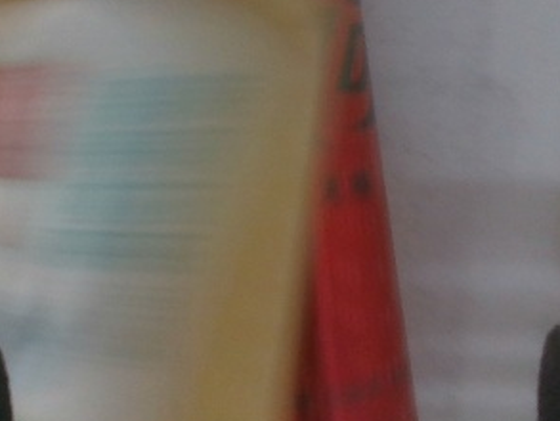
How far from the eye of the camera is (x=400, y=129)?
246 mm

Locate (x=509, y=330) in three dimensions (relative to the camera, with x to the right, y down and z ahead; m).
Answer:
(0.067, 0.035, 0.258)

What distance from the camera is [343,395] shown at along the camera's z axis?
20.5 centimetres

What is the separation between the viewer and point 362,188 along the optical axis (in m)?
0.208

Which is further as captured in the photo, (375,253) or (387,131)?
(387,131)

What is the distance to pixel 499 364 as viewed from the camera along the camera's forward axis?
0.851ft

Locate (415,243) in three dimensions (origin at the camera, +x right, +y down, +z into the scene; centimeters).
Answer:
(3.9, 1.0, 25.1)

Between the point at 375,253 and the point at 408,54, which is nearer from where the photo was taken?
the point at 375,253

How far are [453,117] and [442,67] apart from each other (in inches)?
0.57

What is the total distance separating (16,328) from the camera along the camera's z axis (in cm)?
20.2

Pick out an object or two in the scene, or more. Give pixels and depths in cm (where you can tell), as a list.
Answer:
- slim red soda can [348,234]: 20.4 cm
- yellow juice bottle [140,217]

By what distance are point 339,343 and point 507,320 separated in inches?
2.97

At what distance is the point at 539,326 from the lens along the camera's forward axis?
258 mm

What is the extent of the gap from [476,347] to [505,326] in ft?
0.034

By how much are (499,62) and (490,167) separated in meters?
0.030

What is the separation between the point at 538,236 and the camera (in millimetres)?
255

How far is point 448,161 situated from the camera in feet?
0.820
